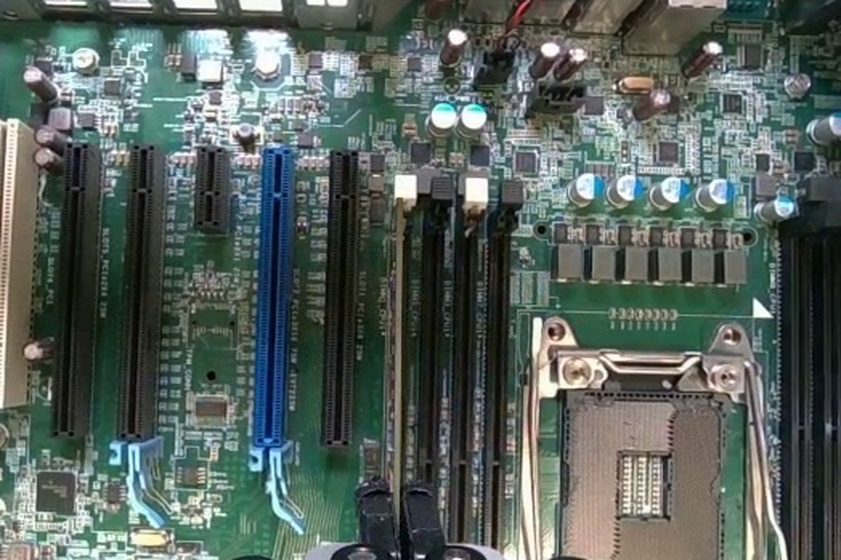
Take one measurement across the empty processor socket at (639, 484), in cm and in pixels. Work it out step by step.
Real span ≈ 4.7 cm
Endpoints: (566, 483), (718, 487)
Span in pixels = √((718 − 566)² + (487 − 483)²) = 152 px
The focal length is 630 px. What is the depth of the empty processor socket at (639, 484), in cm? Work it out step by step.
Distance = focal length × real span ÷ span in pixels = 630 × 4.7 ÷ 152 = 19.5 cm
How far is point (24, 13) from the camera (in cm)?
19.7
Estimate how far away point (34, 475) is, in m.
0.195
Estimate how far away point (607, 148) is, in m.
0.200
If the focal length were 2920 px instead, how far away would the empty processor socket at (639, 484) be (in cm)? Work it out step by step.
Distance = focal length × real span ÷ span in pixels = 2920 × 4.7 ÷ 152 = 90.3 cm
